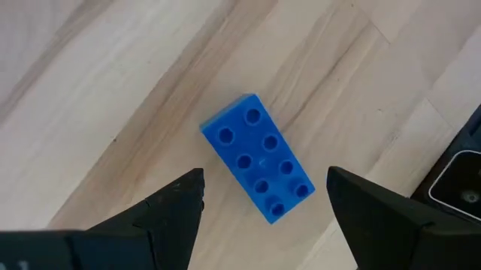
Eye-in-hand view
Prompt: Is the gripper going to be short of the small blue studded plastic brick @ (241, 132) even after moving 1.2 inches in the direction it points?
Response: No

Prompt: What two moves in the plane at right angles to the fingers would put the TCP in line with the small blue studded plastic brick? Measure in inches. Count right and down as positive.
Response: [-0.4, -0.7]

